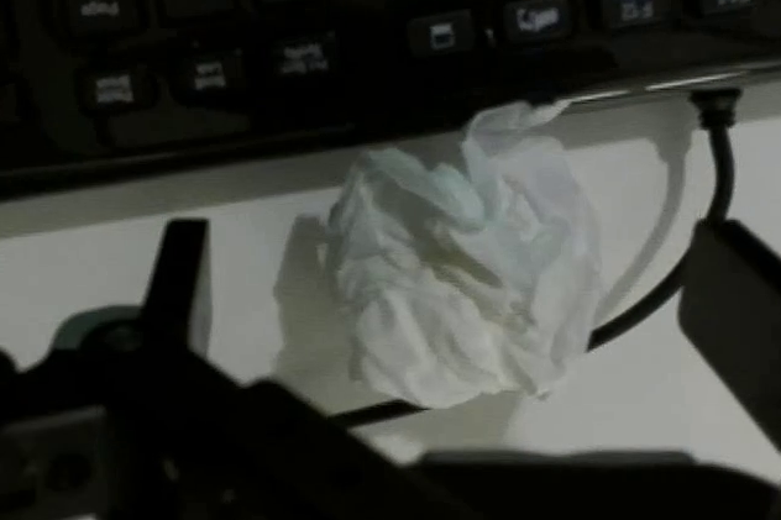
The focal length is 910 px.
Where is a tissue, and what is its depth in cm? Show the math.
Location: (460, 239)
Endpoints: (340, 298), (597, 231)
Apparent size = √((597 − 340)² + (298 − 231)²) = 266 px
Physical size ≈ 5.3 cm
Depth = focal length × physical size / apparent size = 910 × 5.3 / 266 = 18.1 cm
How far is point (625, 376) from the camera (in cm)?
21.8
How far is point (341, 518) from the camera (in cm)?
7.9
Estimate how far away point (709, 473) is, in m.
0.10
